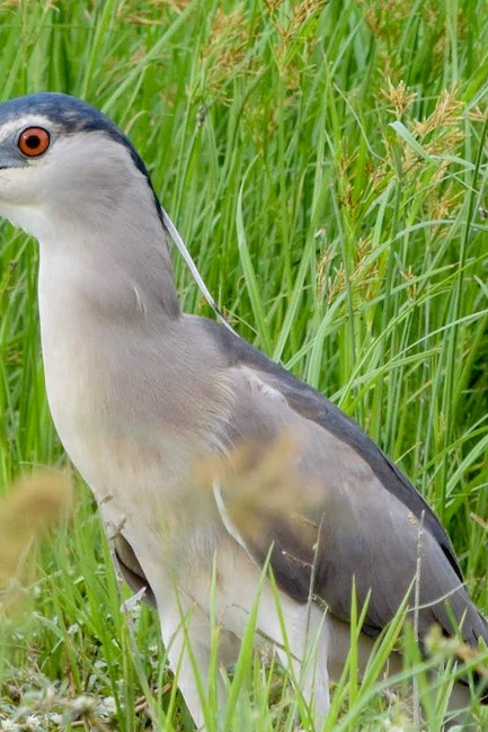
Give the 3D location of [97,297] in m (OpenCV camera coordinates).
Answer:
(-0.28, -0.13, 6.90)

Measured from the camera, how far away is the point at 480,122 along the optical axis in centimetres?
827

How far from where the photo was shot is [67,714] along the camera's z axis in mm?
5471

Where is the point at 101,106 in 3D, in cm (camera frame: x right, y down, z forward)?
(-35, -64, 889)

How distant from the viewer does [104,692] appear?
23.2 ft

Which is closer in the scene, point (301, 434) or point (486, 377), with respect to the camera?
point (301, 434)

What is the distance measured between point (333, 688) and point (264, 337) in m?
0.95

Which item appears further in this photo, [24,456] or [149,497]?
[24,456]

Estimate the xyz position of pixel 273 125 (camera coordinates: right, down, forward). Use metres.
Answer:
(0.07, -0.55, 8.34)

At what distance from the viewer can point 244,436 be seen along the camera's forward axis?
6868mm

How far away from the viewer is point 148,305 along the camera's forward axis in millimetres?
7005

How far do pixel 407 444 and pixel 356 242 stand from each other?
34.8 inches

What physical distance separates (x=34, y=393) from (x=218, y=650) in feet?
5.08

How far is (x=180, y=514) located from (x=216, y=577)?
0.59ft

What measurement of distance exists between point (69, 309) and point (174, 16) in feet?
8.37

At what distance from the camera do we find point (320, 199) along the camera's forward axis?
26.3 ft

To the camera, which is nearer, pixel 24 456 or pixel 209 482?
pixel 209 482

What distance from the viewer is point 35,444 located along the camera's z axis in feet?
26.5

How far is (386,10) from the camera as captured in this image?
27.3 ft

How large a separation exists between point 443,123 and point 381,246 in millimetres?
324

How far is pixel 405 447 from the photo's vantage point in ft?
26.6
